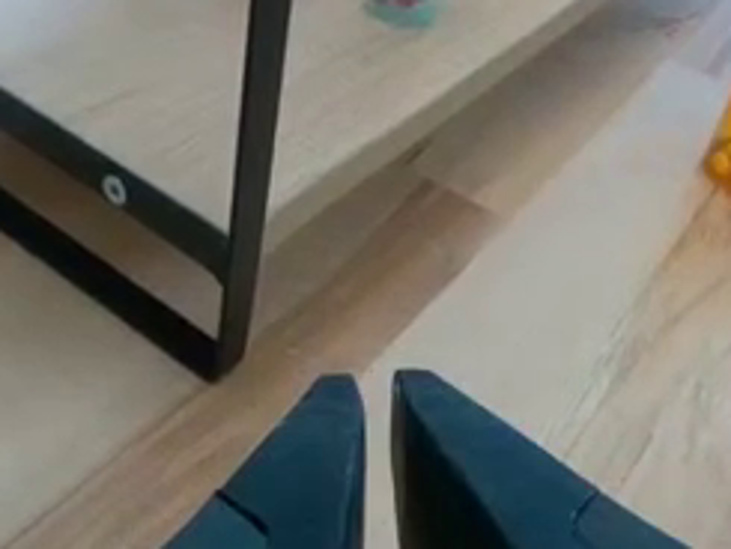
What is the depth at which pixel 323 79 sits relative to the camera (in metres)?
0.25

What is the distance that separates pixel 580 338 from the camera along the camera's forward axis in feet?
0.87

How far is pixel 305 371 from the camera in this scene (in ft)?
0.78

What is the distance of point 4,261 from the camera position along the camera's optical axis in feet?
0.80

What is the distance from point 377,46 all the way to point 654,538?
0.22 metres

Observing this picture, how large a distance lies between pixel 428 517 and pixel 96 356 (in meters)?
0.15

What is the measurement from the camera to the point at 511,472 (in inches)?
3.17

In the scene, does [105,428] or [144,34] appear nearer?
[105,428]

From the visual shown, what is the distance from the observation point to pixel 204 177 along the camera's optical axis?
21.0 cm

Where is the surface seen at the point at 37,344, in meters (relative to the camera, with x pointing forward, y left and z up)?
(0.225, 0.078, -0.017)

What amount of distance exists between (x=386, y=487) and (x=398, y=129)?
5.88 inches

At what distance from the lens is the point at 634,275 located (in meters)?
0.29

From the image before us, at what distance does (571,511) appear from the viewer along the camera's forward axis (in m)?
0.07

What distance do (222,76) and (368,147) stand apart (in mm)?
44

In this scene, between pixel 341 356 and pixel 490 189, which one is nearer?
pixel 341 356

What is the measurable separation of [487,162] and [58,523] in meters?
0.18

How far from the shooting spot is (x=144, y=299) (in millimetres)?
242

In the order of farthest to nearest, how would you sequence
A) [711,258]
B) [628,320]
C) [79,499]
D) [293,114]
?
[711,258], [628,320], [293,114], [79,499]

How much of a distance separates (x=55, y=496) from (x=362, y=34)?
15.2 cm

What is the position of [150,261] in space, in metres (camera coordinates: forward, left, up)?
(0.252, 0.057, 0.004)

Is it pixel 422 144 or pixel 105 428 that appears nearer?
pixel 105 428

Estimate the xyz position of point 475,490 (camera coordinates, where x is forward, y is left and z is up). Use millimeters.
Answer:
(77, -8, -17)

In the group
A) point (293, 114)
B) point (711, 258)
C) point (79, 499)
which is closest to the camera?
point (79, 499)
